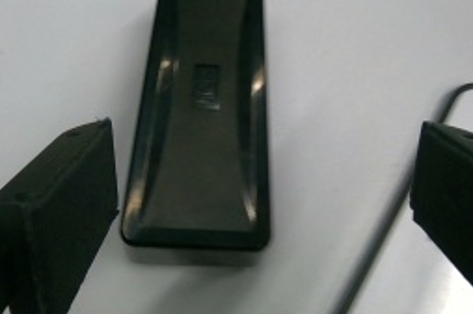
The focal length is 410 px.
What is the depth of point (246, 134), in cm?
15.0
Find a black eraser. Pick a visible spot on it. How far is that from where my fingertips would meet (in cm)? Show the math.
Where the fingertips would meet: at (263, 145), depth: about 11.4 cm
Black eraser: at (202, 114), depth: about 15.3 cm
Forward = object depth - fingertip depth = 15.3 - 11.4 = 3.9 cm
Right of the fingertips: about -2.0 cm
Down from the fingertips: about -0.9 cm
Straight-line distance = sqrt(forward^2 + right^2 + down^2) = sqrt(3.9^2 + (-2.0)^2 + (-0.9)^2) = 4.5 cm
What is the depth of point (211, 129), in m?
0.150
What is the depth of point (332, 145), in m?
0.184
